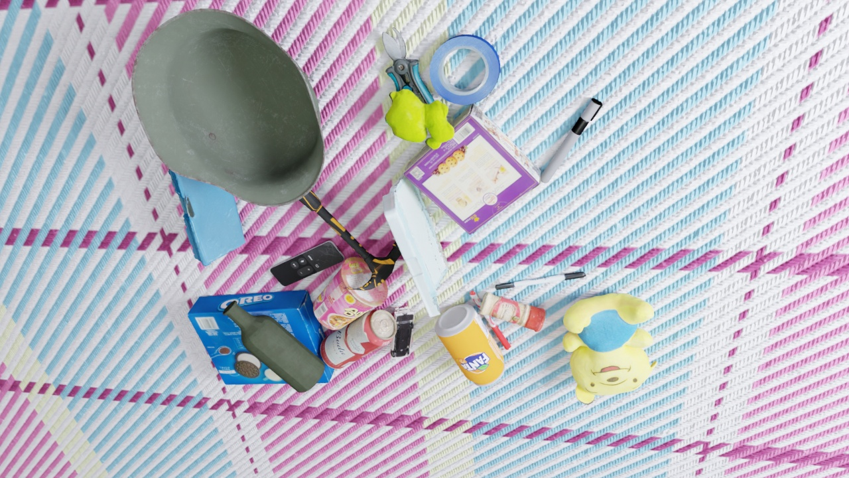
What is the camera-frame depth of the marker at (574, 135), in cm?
86.0
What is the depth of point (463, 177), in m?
0.880
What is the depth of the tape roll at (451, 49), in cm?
82.0
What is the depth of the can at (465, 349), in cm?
107.6
